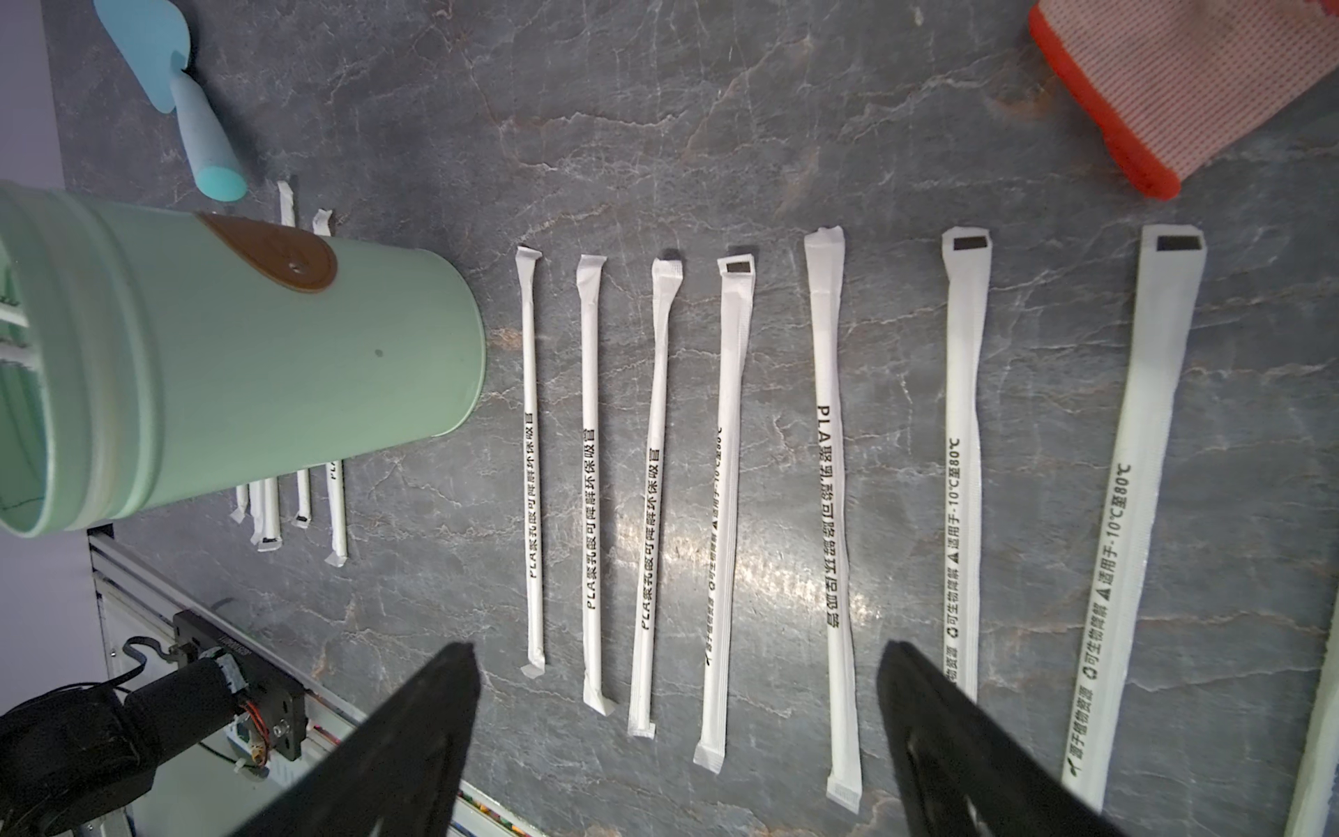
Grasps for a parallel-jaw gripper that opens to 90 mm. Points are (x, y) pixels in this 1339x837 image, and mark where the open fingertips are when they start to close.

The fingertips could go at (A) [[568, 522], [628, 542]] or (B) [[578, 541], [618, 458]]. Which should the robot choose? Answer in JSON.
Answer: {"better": "A", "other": "slips"}

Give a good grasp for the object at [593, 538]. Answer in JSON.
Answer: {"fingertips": [[573, 495], [622, 504]]}

